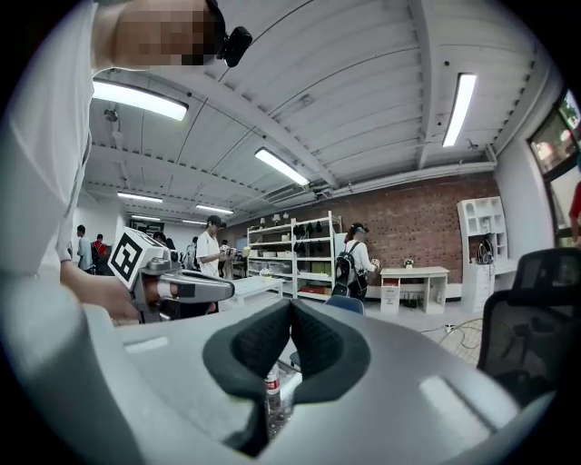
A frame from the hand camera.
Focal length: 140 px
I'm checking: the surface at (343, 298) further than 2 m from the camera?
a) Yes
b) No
b
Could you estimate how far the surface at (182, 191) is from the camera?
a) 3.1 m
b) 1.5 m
a
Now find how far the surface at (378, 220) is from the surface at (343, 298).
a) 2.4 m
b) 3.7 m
a
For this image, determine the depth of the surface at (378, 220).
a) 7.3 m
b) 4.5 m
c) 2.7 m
c
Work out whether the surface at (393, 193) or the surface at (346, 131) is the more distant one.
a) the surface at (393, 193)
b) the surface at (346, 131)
a
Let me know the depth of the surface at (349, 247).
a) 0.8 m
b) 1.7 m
b
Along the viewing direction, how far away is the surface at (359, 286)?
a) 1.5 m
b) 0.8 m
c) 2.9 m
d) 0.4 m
a
